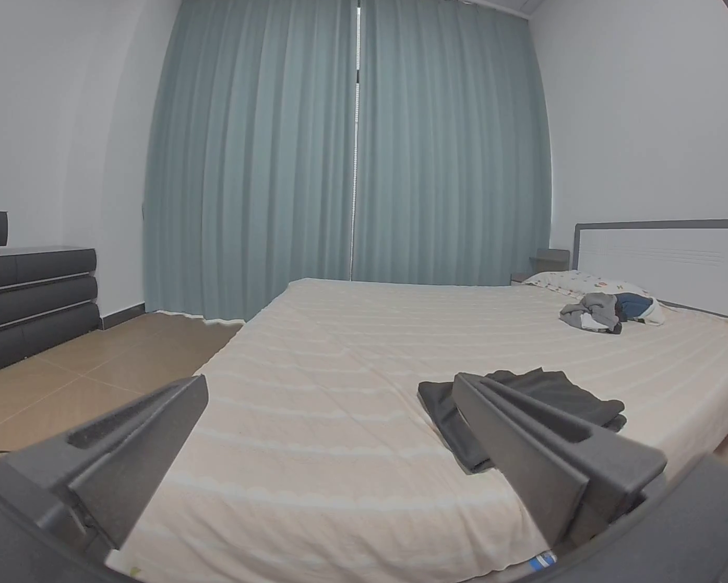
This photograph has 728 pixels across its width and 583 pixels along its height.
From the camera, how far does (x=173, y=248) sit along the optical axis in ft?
5.57

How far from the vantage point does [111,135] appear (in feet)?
3.63

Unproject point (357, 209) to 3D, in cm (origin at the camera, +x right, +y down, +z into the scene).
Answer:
(-4.0, -55.8, 180.7)

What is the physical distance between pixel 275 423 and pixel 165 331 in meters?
1.65

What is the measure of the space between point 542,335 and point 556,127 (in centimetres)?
203.0

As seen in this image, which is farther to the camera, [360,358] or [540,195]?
[540,195]

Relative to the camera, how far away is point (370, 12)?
4.868ft

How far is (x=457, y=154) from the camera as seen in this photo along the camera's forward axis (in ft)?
5.96

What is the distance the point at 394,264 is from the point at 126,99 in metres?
2.27

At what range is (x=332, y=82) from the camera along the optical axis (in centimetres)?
158.8

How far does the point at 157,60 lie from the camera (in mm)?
1255

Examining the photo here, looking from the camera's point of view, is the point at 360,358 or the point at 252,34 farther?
the point at 252,34

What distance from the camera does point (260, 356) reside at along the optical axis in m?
0.55

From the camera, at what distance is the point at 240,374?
1.526 feet

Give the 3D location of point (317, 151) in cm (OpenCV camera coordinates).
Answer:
(-30.9, -95.4, 168.1)

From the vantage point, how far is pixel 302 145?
165.9cm

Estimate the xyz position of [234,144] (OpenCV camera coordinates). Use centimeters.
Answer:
(-90.7, -102.7, 160.0)

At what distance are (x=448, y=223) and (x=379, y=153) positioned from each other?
0.71 metres

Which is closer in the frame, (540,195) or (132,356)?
(132,356)

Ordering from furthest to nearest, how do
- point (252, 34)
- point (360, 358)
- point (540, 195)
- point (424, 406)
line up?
point (540, 195)
point (252, 34)
point (360, 358)
point (424, 406)

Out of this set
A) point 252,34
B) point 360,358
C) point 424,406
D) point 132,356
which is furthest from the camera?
point 252,34

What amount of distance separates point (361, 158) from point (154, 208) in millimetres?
1614

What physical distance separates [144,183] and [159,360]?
1.39 m
